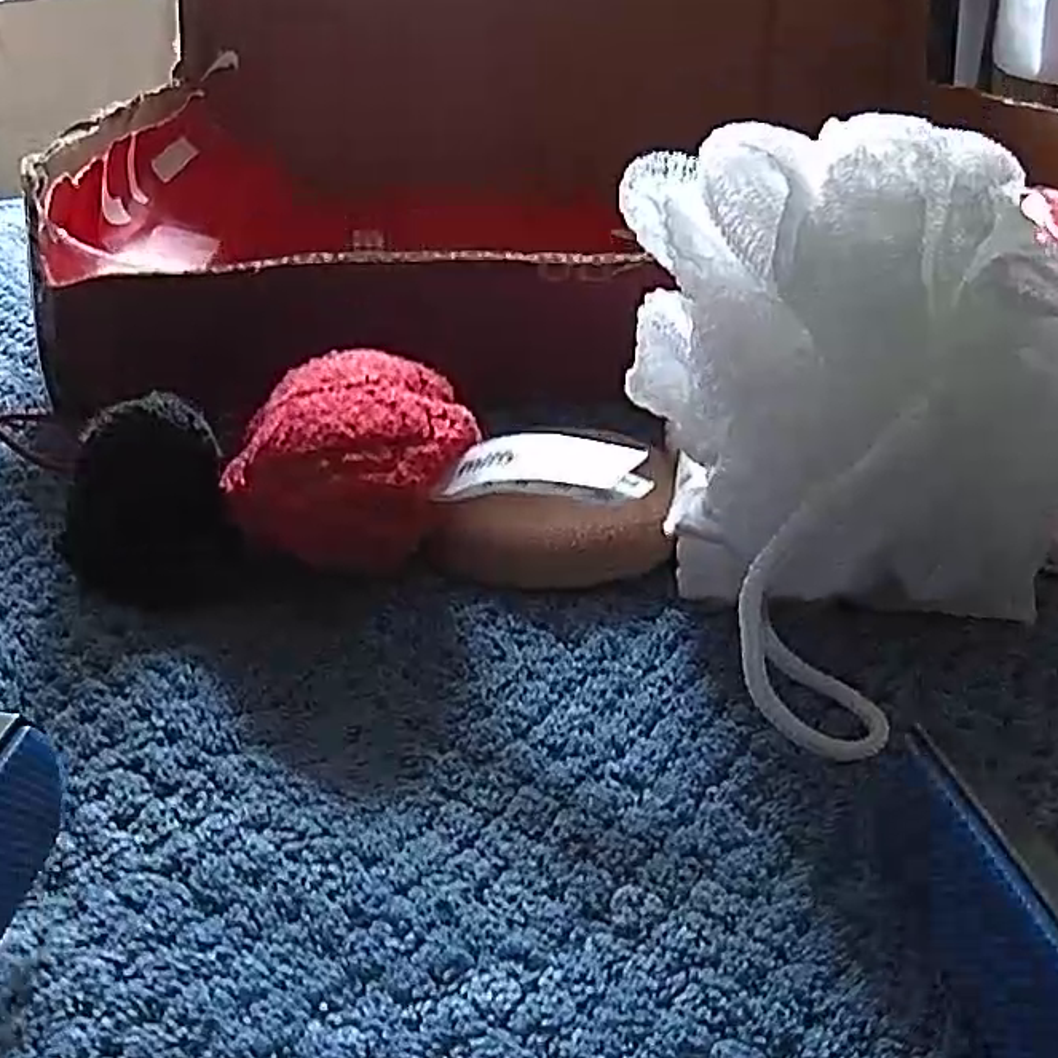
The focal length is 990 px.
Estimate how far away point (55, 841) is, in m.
0.104
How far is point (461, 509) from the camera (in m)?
0.166
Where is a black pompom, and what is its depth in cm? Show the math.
Position in the image: (147, 525)
Edge pixels: (119, 404), (164, 606)
Size in pixels = √((164 − 119)² + (606 − 404)²) = 207 px
True size ≈ 3.7 cm
Distance = focal length × true size / size in pixels = 990 × 3.7 / 207 = 17.7 cm
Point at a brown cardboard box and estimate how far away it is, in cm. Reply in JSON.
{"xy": [466, 56], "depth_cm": 43.9}
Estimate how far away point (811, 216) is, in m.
0.137
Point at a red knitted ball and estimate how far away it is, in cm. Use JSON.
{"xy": [351, 446], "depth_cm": 15.9}
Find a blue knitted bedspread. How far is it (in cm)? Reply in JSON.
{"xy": [457, 1022], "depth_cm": 9.1}
